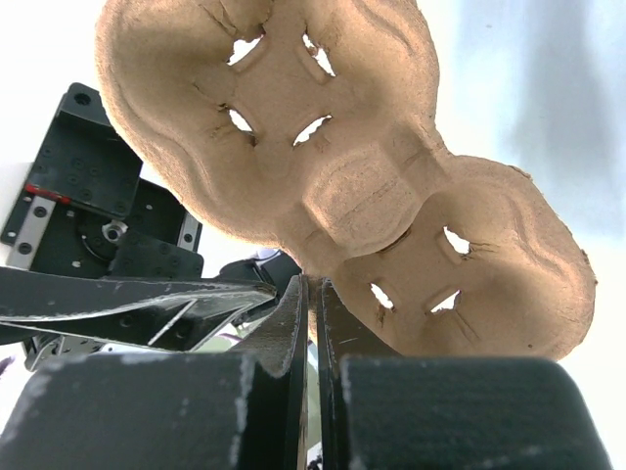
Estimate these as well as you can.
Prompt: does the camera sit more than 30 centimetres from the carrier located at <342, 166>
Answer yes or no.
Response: No

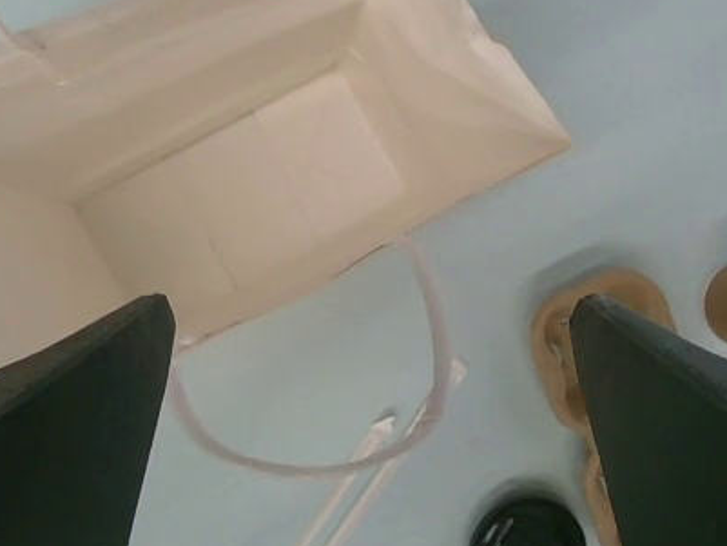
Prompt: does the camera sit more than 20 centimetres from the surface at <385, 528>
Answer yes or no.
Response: Yes

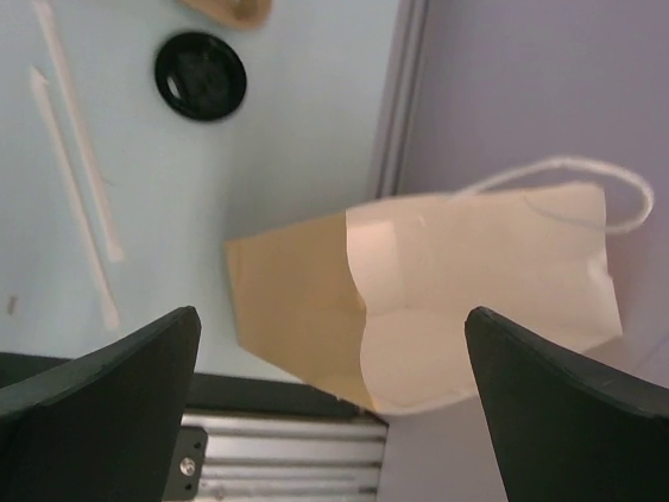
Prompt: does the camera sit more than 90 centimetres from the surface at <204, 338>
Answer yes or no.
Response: No

